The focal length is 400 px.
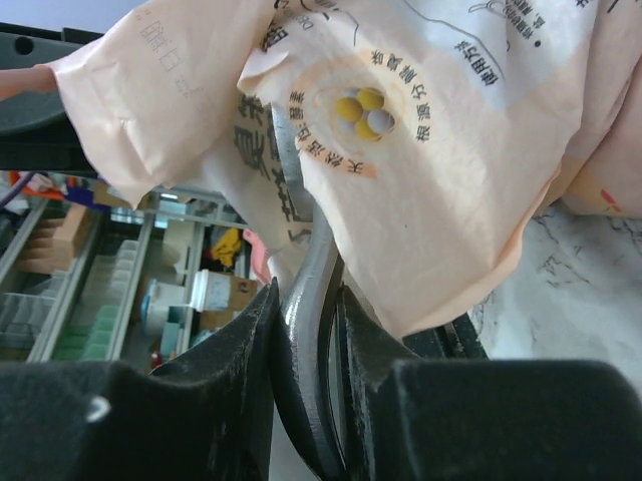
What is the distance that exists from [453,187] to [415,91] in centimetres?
3.0

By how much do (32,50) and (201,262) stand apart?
261.0 cm

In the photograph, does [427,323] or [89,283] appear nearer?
[427,323]

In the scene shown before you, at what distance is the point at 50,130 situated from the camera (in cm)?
19.2

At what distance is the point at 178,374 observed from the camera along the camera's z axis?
7.0 centimetres

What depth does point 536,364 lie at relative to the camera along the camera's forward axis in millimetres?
34

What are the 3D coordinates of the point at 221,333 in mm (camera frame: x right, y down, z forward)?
(-25, 23, 98)

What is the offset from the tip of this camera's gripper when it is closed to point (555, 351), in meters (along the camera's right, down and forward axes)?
(0.127, 0.037, 0.054)

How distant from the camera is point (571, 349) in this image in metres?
0.20

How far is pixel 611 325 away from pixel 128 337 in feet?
7.99

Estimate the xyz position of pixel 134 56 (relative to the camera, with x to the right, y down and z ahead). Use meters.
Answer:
(-0.058, -0.057, 0.119)

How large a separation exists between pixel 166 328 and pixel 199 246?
66.8 cm

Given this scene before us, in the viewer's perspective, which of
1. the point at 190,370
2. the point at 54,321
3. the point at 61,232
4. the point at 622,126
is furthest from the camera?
the point at 61,232

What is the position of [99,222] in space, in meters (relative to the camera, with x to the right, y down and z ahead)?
(-1.447, -0.127, 2.526)

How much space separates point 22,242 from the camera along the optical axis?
2.18 metres

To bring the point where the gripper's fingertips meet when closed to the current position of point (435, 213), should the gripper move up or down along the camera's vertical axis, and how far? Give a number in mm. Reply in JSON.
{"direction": "up", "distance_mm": 28}

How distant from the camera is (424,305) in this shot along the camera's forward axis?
11.7cm

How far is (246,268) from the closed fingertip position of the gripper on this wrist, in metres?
2.52

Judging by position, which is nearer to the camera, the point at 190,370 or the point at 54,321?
the point at 190,370

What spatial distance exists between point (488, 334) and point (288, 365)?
0.603 feet

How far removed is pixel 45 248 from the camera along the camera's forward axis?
2.22 m

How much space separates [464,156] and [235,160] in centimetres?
8.3

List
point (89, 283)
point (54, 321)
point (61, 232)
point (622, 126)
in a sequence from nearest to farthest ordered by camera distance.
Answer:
1. point (622, 126)
2. point (54, 321)
3. point (61, 232)
4. point (89, 283)

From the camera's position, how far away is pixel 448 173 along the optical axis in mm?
115

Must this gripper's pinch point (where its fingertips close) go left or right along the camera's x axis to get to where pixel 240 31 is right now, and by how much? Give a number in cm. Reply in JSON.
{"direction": "left", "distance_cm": 2.0}

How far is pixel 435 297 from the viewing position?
0.383 feet

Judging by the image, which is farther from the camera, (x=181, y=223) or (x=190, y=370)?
(x=181, y=223)
